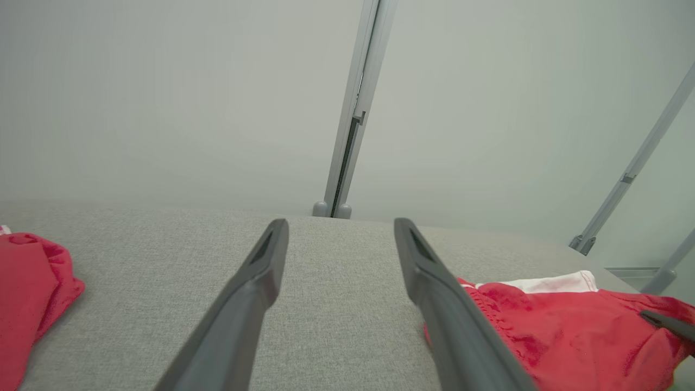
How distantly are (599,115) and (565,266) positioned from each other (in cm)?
62.9

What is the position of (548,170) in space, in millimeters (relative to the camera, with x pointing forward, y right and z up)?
(846, 646, 122)

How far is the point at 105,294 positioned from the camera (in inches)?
8.54

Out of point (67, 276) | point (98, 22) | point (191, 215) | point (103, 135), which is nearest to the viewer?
point (67, 276)

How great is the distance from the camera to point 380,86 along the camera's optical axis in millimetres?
633

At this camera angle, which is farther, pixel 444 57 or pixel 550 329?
pixel 444 57

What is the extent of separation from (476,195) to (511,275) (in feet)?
1.666

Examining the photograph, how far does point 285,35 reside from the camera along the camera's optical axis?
1.782 ft

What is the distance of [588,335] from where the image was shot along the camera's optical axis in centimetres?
25.6

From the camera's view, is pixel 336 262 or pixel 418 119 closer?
pixel 336 262

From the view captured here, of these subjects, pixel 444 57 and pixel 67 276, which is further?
pixel 444 57

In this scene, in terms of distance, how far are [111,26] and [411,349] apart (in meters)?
0.722

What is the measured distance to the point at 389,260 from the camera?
1.150 ft

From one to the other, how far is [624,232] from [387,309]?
4.272 ft

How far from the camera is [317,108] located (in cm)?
62.9

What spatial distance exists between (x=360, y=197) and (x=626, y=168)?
3.193 feet

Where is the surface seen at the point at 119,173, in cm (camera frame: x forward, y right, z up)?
(60.1, -52.9, 8.0)

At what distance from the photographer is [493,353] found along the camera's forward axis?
0.184 feet

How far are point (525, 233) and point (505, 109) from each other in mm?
496

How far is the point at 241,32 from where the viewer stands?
20.64 inches

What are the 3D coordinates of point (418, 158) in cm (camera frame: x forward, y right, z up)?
(74.4, 19.6, 13.7)

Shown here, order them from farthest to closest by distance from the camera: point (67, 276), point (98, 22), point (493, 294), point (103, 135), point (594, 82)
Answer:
point (594, 82)
point (103, 135)
point (98, 22)
point (493, 294)
point (67, 276)

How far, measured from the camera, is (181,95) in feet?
1.815
